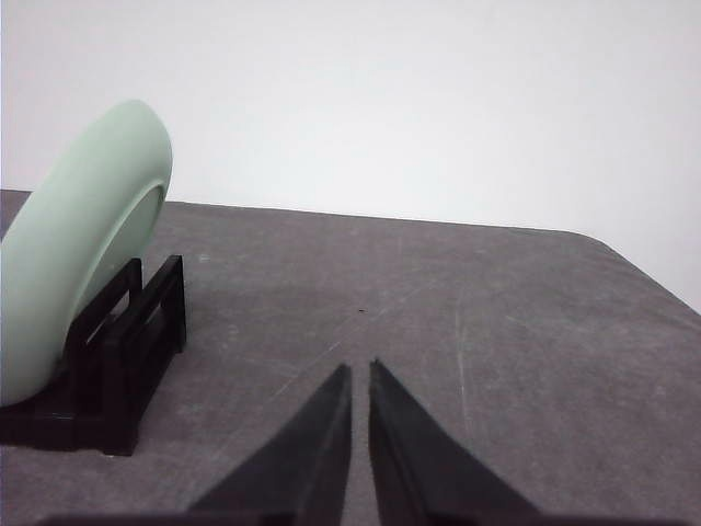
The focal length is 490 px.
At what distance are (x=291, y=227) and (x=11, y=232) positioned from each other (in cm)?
46.4

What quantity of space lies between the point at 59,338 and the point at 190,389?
114 millimetres

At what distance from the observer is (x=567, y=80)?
0.685m

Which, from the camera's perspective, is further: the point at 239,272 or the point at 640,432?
the point at 239,272

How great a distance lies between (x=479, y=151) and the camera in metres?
0.721

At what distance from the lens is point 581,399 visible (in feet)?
1.258

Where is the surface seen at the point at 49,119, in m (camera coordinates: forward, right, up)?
(0.682, -0.425, 0.194)

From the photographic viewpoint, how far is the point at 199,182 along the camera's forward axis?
722mm

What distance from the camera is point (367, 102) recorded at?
69.0cm

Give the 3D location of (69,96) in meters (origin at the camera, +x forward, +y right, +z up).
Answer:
(0.673, -0.393, 0.223)

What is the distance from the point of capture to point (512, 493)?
0.072 metres

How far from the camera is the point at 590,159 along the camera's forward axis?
72.7 centimetres

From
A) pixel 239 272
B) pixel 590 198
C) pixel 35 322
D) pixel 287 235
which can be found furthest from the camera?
pixel 590 198

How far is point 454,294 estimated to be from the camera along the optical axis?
0.534m

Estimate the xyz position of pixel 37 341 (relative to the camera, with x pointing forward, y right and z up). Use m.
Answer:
(0.237, -0.153, -0.038)

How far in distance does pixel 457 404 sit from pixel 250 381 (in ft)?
0.501

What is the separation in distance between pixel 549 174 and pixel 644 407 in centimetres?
43.1

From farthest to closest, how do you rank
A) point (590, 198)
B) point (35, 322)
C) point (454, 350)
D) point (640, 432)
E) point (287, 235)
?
point (590, 198), point (287, 235), point (454, 350), point (640, 432), point (35, 322)

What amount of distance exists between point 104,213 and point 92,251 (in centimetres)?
2.0

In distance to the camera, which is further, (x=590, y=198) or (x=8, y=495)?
(x=590, y=198)

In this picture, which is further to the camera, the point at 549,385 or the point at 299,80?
the point at 299,80

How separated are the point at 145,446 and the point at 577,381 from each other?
325mm

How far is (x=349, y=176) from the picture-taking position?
729mm
